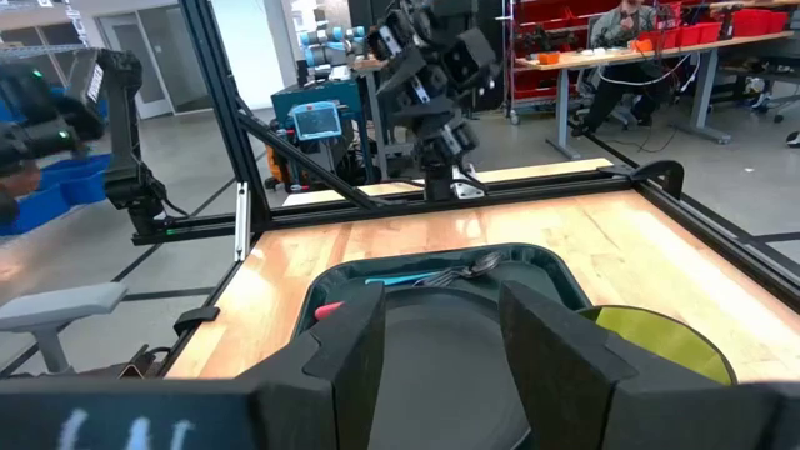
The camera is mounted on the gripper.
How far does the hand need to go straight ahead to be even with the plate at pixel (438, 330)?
~28.0cm.
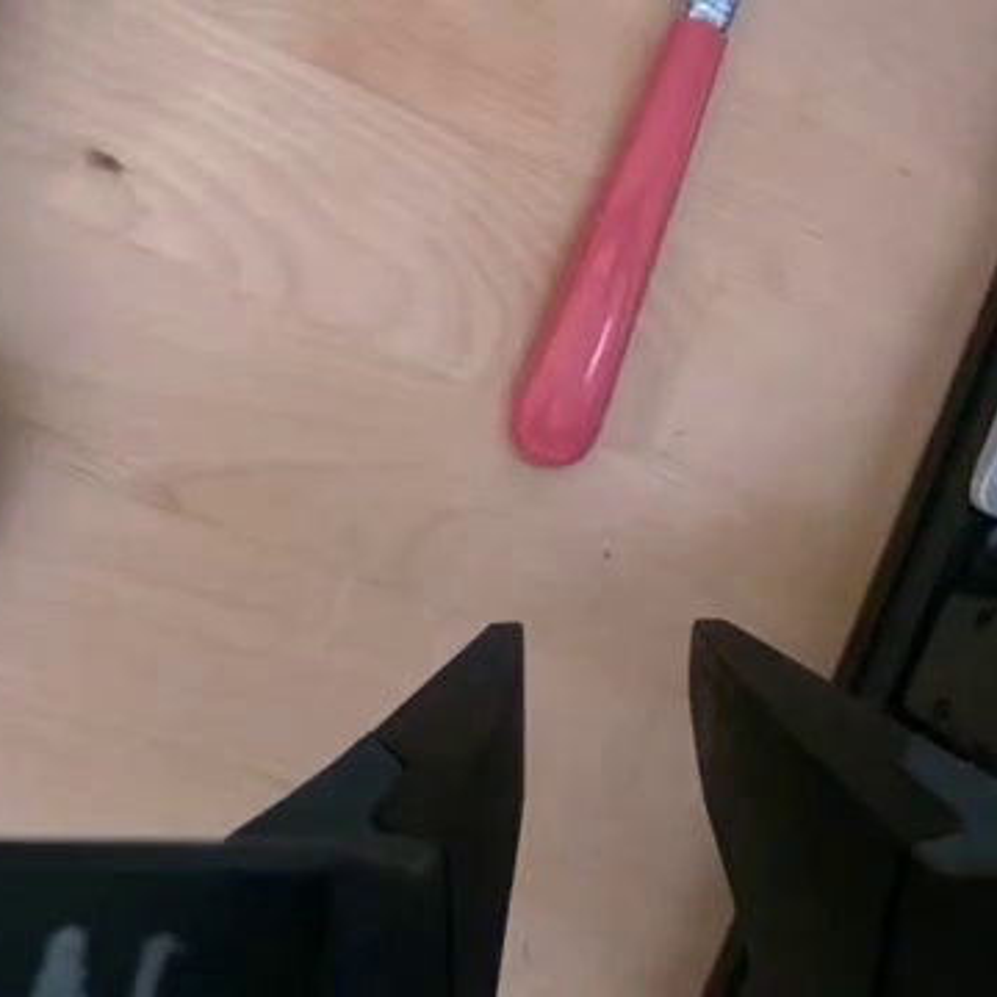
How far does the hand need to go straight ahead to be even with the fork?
~9.0cm.
